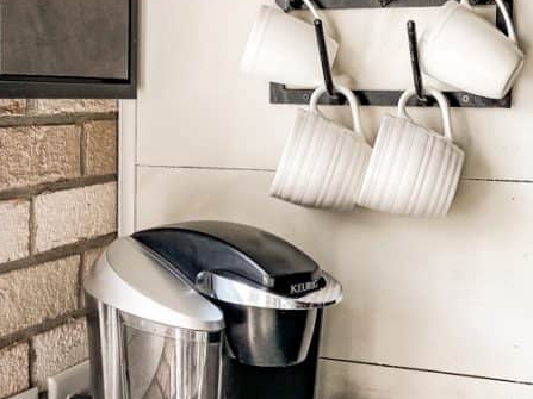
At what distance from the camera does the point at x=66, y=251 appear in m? About 1.4 metres
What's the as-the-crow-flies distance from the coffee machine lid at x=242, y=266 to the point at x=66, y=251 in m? About 0.3 metres
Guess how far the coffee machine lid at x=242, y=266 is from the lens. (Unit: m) About 1.2 metres
